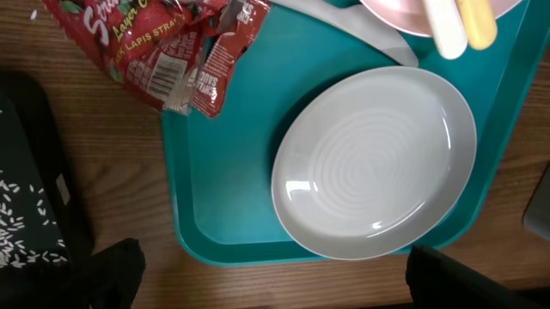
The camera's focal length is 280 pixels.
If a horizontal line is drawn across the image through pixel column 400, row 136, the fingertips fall below it.
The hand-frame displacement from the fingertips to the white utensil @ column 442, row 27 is 113 mm right, 68 mm up and 137 mm forward.
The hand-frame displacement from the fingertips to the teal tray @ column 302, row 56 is 21 mm right, 46 mm up and 154 mm forward.
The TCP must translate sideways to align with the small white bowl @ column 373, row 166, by 91 mm right.
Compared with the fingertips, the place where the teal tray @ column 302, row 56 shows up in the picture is higher.
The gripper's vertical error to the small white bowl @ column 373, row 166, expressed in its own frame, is 53 mm down.
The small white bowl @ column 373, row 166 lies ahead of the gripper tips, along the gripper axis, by 159 mm.
